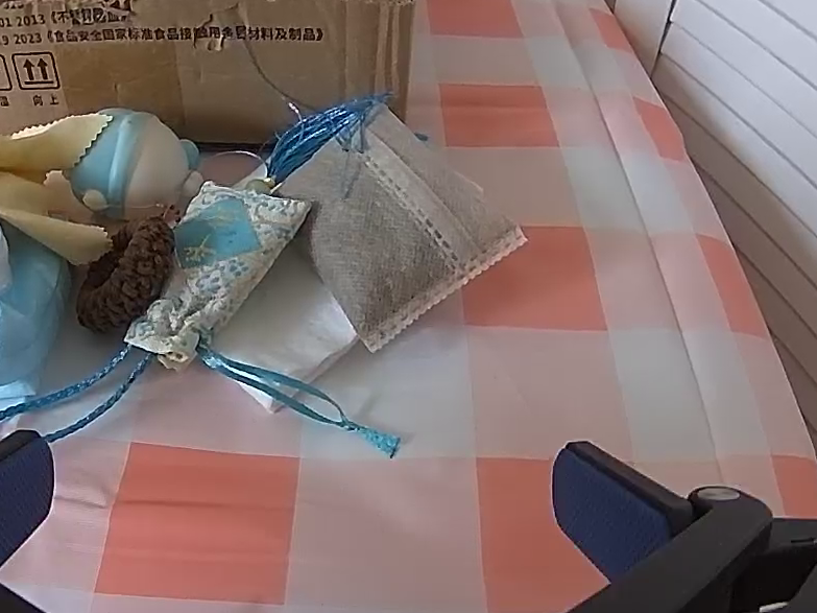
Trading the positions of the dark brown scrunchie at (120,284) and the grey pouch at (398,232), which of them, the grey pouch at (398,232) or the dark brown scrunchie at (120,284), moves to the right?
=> The dark brown scrunchie
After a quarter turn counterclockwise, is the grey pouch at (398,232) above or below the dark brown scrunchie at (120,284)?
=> Above
